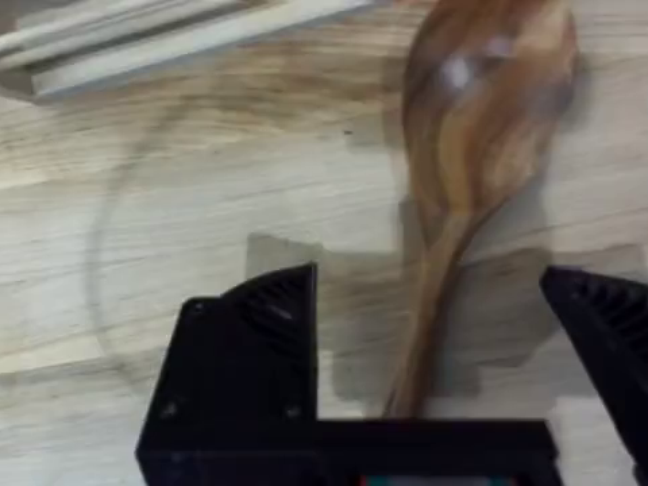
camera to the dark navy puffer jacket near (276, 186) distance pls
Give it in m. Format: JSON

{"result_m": null}

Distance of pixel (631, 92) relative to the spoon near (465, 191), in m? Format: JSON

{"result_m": 0.086}

